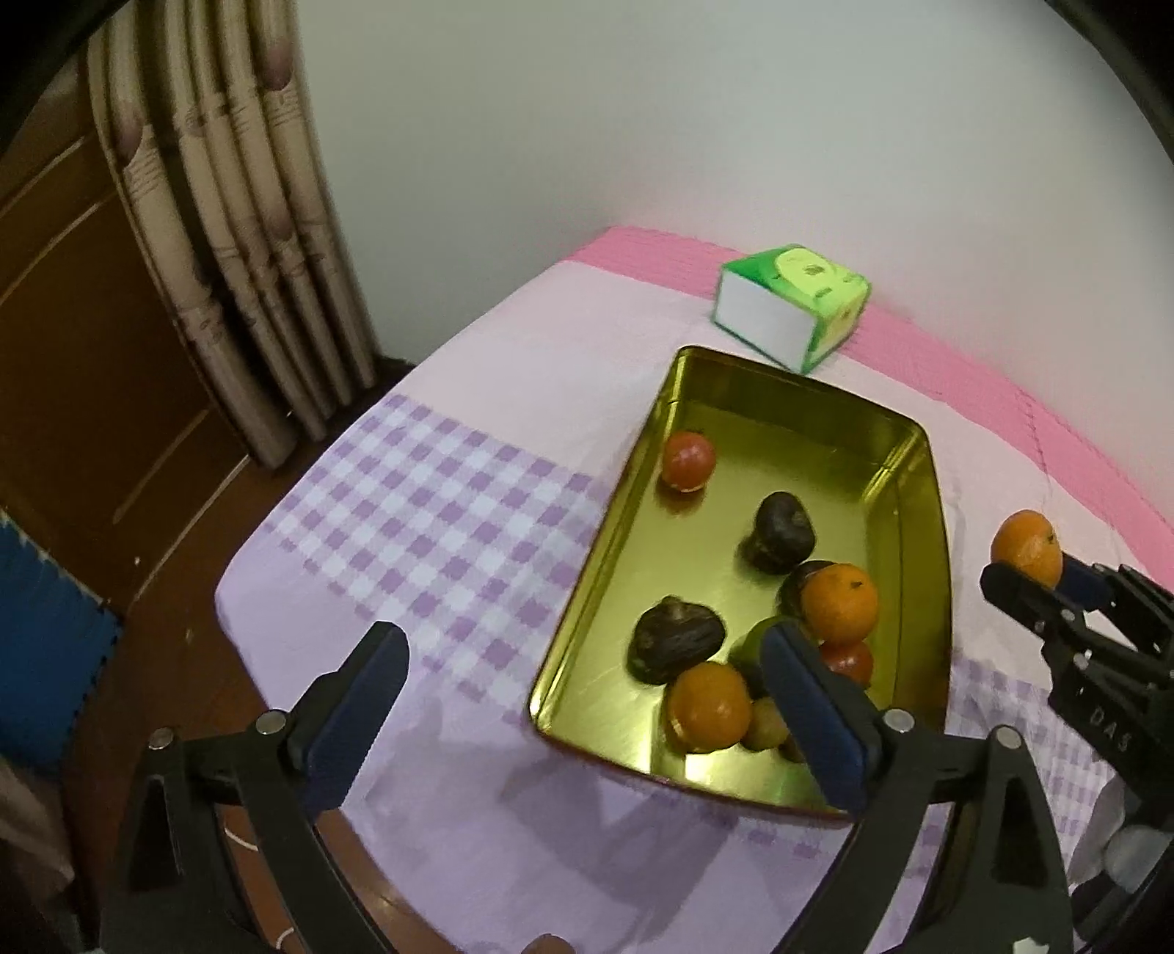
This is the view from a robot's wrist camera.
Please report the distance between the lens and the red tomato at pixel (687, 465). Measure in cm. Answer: From the viewpoint of this photo, the red tomato at pixel (687, 465) is 24.0 cm away.
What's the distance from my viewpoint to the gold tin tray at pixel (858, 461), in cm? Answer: Along the camera's viewing axis, the gold tin tray at pixel (858, 461) is 26.9 cm out.
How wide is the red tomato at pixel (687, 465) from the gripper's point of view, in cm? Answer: Side to side, the width of the red tomato at pixel (687, 465) is about 3.0 cm.
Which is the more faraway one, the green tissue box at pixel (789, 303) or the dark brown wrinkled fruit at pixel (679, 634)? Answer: In this photo, of the green tissue box at pixel (789, 303) and the dark brown wrinkled fruit at pixel (679, 634), the more distant one is the green tissue box.
